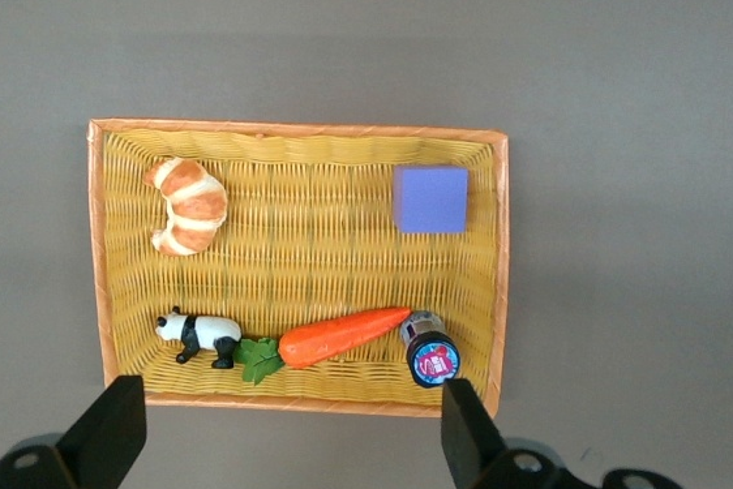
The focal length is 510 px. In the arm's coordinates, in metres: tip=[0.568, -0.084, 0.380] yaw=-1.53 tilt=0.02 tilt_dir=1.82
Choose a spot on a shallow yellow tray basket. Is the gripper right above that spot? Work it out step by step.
Shallow yellow tray basket: at (308, 249)
Where the gripper would land: (322, 242)
Error right in the picture ~ -0.014 m
Error up in the picture ~ -0.007 m
Picture right, in the arm's axes = (cos(yaw), sin(yaw)) = (cos(-1.53), sin(-1.53)) = (0.041, -0.999)
Picture up, in the arm's axes = (-sin(yaw), cos(yaw)) = (0.999, 0.041)
Move = error right * picture right + error up * picture up = -0.014 * (0.041, -0.999) + (-0.007) * (0.999, 0.041) = (-0.008, 0.014) m
Goal = tip + move = (0.568, -0.084) + (-0.008, 0.014) = (0.560, -0.070) m
Length of the move = sqrt((-0.008)**2 + 0.014**2) = 0.016 m
Lined up (within 0.02 m)? 0.016 < 0.02, so yes
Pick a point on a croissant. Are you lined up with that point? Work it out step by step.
Croissant: at (194, 194)
Where the gripper would land: (322, 242)
Error right in the picture ~ -0.120 m
Error up in the picture ~ 0.055 m
Picture right, in the arm's axes = (cos(yaw), sin(yaw)) = (cos(-1.53), sin(-1.53)) = (0.041, -0.999)
Picture up, in the arm's axes = (-sin(yaw), cos(yaw)) = (0.999, 0.041)
Move = error right * picture right + error up * picture up = -0.120 * (0.041, -0.999) + 0.055 * (0.999, 0.041) = (0.050, 0.122) m
Goal = tip + move = (0.568, -0.084) + (0.050, 0.122) = (0.618, 0.038) m
Length of the move = sqrt(0.050**2 + 0.122**2) = 0.132 m
Lined up (within 0.02 m)? 0.132 >= 0.02, so no
